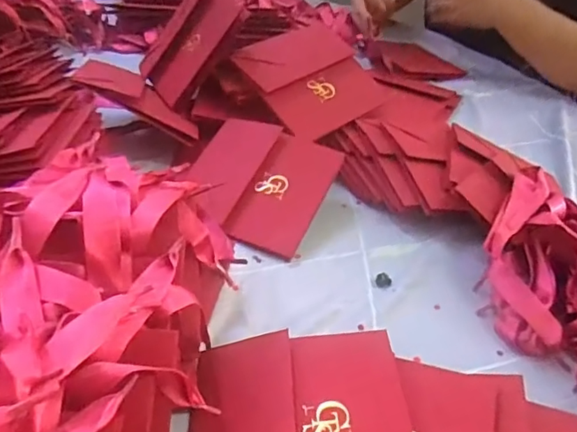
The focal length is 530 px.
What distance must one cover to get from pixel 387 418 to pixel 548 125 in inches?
24.39

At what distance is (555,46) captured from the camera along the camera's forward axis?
909 mm

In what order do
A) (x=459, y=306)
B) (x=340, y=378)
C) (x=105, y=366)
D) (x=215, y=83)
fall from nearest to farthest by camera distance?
1. (x=105, y=366)
2. (x=340, y=378)
3. (x=459, y=306)
4. (x=215, y=83)

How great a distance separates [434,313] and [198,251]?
0.208 meters

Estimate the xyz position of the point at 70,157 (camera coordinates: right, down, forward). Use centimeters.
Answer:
(-17.0, -4.5, 41.0)

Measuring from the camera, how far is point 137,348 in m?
0.283

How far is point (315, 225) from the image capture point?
530 mm

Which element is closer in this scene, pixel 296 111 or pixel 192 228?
pixel 192 228

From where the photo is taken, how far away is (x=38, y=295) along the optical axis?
0.288m

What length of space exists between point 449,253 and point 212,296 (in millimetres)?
230

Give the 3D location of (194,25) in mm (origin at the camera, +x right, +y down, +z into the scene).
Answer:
(-115, -233, 643)

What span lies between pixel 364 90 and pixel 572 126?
0.371m

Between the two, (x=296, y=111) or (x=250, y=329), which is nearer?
(x=250, y=329)

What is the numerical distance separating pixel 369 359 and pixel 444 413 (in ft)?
0.192

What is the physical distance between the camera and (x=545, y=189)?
0.503 meters

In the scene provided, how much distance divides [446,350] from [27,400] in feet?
1.018

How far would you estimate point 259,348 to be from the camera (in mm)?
367

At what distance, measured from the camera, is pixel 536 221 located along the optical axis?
46.8 centimetres

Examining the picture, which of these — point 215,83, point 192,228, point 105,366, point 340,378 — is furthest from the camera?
point 215,83

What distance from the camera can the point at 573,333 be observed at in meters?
0.440

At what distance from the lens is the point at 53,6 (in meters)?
0.812

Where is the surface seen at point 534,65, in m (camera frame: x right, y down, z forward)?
(0.445, -0.272, 0.951)
